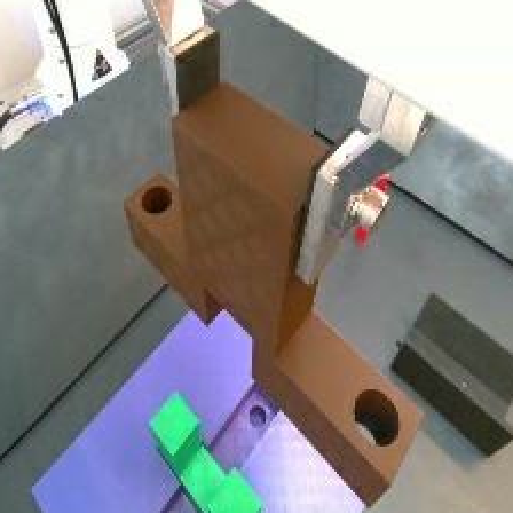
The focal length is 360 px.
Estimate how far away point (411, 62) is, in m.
0.07
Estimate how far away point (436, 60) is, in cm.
6.3
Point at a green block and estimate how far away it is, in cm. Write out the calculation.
Pixel: (175, 427)
Opposite edges: (159, 410), (193, 456)
Size in the image = sqrt((193 - 159)^2 + (456 - 410)^2) = 57 px
Physical size ≈ 4.7 cm
Distance from the camera = focal length * physical size / size in the image = 360 * 4.7 / 57 = 29.7 cm
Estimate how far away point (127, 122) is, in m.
0.46
